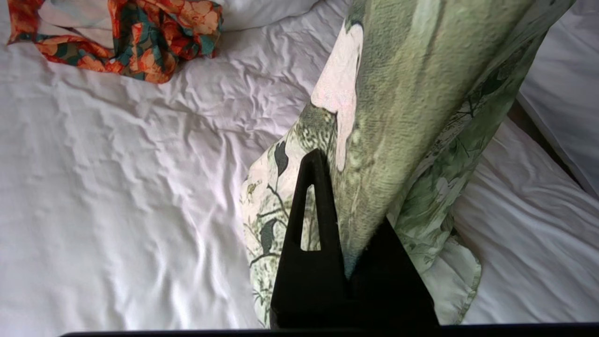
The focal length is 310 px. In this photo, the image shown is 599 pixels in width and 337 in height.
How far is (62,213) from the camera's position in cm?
48.3

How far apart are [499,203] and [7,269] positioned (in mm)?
840

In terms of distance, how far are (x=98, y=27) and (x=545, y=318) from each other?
102.3cm

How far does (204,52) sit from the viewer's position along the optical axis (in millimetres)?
690

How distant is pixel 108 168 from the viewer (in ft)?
1.762

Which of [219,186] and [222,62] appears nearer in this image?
[219,186]

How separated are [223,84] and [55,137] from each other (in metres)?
0.338

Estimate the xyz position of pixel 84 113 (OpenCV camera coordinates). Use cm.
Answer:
(-42.7, -11.7, 58.9)

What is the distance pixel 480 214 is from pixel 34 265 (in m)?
0.758

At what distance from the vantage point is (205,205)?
52.6 centimetres

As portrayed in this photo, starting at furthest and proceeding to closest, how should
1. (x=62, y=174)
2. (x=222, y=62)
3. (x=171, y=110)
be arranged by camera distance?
1. (x=222, y=62)
2. (x=171, y=110)
3. (x=62, y=174)

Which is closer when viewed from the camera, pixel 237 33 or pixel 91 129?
pixel 91 129

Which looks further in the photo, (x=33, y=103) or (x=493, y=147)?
(x=493, y=147)

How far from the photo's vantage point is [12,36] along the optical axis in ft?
2.122

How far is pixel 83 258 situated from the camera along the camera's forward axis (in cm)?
45.1

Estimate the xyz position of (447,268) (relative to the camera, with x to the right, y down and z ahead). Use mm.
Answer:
(255, 166, 518)

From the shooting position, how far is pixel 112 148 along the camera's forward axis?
1.833 feet

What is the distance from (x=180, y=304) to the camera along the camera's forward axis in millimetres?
436

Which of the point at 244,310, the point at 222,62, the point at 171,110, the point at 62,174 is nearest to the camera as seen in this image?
the point at 244,310

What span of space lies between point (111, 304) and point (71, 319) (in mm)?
49

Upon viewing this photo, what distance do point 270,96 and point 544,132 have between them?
1100 millimetres

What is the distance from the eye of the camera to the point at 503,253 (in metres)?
0.547

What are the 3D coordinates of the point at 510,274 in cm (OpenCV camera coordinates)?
(37.1, 18.1, 52.6)
